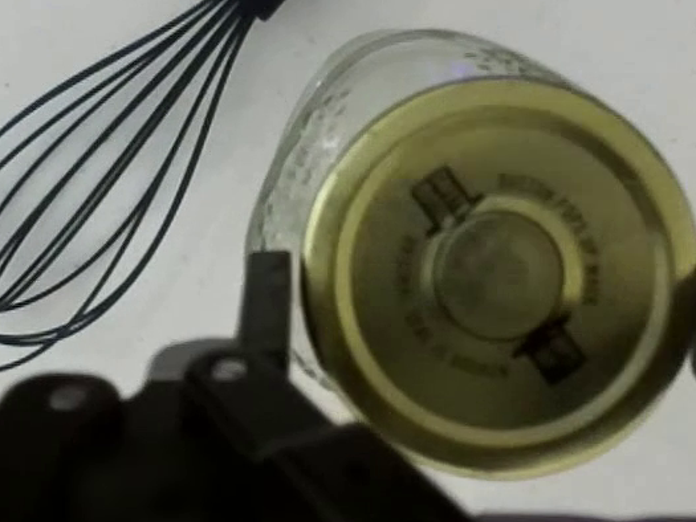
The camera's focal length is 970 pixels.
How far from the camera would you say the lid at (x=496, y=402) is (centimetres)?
~15.7 centimetres.
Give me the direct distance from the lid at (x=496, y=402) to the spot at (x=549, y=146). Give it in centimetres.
~4.1 centimetres.
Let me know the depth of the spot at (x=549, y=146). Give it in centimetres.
~15.2 centimetres.
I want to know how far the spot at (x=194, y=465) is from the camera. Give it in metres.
~0.114 metres.
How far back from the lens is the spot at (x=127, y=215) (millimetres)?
~337 millimetres.
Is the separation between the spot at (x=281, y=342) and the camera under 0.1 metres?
No.
